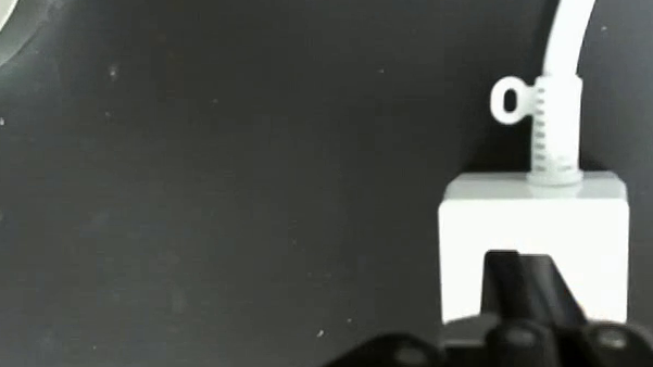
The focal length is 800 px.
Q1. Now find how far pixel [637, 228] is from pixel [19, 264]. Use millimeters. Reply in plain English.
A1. Pixel [19, 264] and pixel [637, 228] are 216 mm apart.

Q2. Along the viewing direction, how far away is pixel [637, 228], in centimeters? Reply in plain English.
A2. Pixel [637, 228] lies at roughly 23.4 cm from the camera.

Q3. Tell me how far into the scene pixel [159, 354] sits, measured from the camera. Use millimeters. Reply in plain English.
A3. The camera sees pixel [159, 354] at a depth of 290 mm.

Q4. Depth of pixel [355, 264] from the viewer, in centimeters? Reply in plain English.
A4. Pixel [355, 264] has a depth from the camera of 26.2 cm.

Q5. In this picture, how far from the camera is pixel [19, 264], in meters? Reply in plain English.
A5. In this image, the depth of pixel [19, 264] is roughly 0.299 m.

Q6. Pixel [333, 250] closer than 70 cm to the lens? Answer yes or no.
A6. Yes

